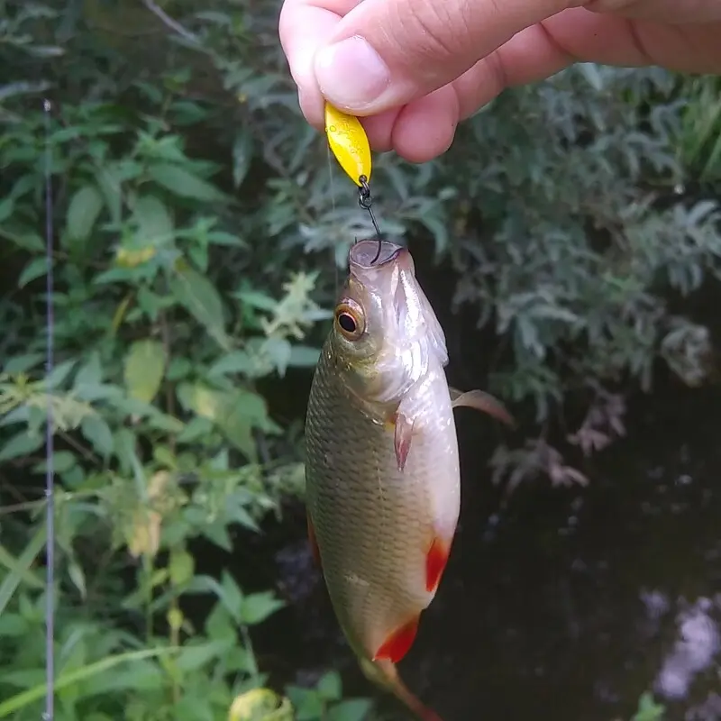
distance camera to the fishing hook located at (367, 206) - 8 in.
